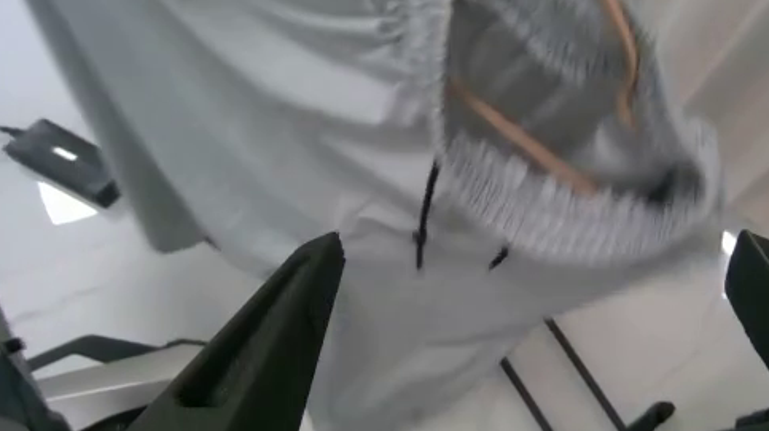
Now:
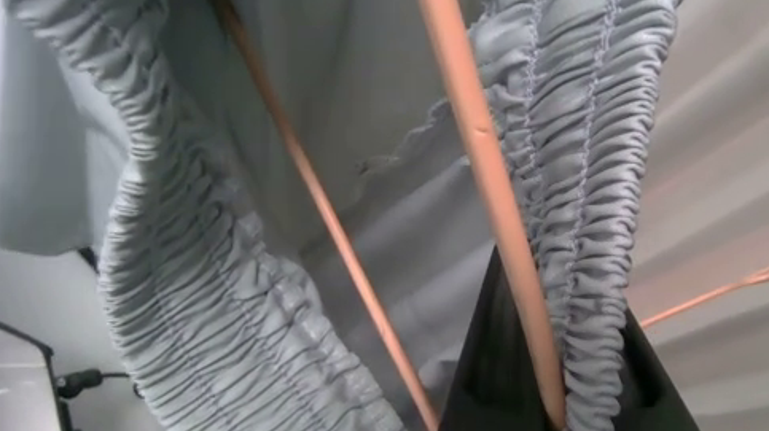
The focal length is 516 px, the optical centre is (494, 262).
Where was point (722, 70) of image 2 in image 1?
out of view
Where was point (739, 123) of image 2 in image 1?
out of view
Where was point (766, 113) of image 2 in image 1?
out of view
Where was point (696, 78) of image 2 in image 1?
out of view
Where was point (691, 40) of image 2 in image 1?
out of view
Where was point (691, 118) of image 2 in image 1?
out of view
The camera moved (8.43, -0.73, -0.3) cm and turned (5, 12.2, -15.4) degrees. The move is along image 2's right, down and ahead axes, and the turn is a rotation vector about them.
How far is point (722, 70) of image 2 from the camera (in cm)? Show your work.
In image 1: out of view, so can't triangulate
Estimated depth ~ 101.6 cm
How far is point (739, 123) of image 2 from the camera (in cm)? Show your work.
In image 1: out of view, so can't triangulate
Estimated depth ~ 100.7 cm
